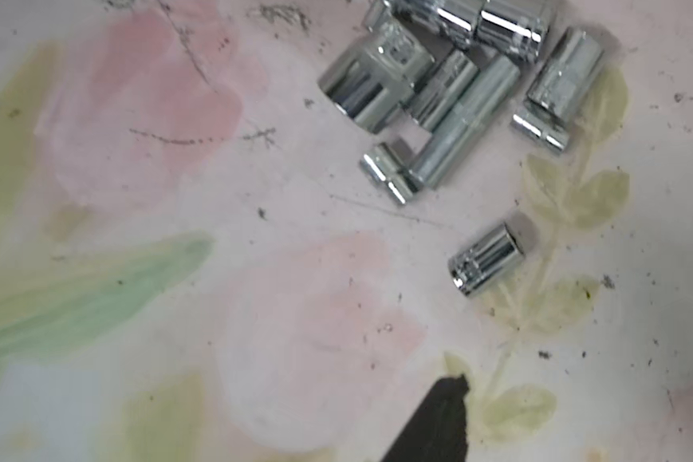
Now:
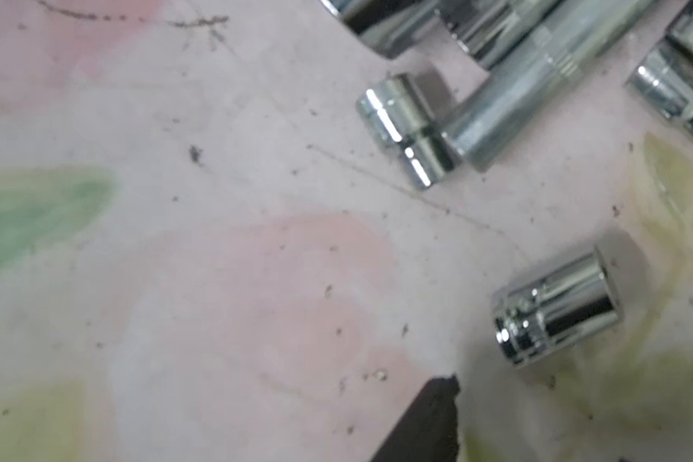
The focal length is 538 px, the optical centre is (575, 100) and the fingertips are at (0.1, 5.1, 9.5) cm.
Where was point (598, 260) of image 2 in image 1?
[507, 230]
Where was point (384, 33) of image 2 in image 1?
[370, 121]
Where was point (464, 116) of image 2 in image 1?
[420, 160]
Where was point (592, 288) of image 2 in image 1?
[504, 242]
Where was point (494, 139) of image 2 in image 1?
[439, 171]
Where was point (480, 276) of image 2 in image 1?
[441, 255]
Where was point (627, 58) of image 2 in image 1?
[509, 112]
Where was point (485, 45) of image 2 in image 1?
[428, 119]
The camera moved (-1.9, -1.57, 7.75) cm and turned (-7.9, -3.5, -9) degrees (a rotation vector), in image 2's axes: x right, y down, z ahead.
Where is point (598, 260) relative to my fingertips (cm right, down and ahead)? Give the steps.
Same point in image 1: (507, 230)
Lens distortion: small
With the camera's turn undone = (507, 230) rotated by (7.9, 3.5, 9) degrees = (528, 144)
Parallax in y = 144 - 260 = -116 px
Pixels from centre = 144 - 100 = 44 px
Depth = (focal length * move down - pixels from centre * move ahead) / parallax = (538 * (-1.57) - 44 * 7.75) / (-116) = (-844.66 - 341) / (-116) = -1185.66 / (-116) = 10.2 cm
Right of the camera ~ 0.4 cm
Down from the camera ~ 2.9 cm
Offset = (right, down, depth) - fingertips = (0.4, 2.9, 10.2) - (0.1, 5.1, 9.5) = (0.3, -2.2, 0.7) cm
Between the fingers? no
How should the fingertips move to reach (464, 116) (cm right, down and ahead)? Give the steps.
Same point in image 1: (420, 160)
Lens distortion: small, but non-square pixels can throw off triangulation
Estimated depth ~ 9.5 cm
Right of the camera = (x - centre x) * depth / focal length = (464 - 575) * 9.5 / 538 = -2.0 cm
Down from the camera = (y - centre y) * depth / focal length = (116 - 100) * 9.5 / 538 = 0.3 cm
Offset = (right, down, depth) - fingertips = (-2.0, 0.3, 9.5) - (0.1, 5.1, 9.5) = (-2.1, -4.8, 0.0) cm
Between the fingers? no
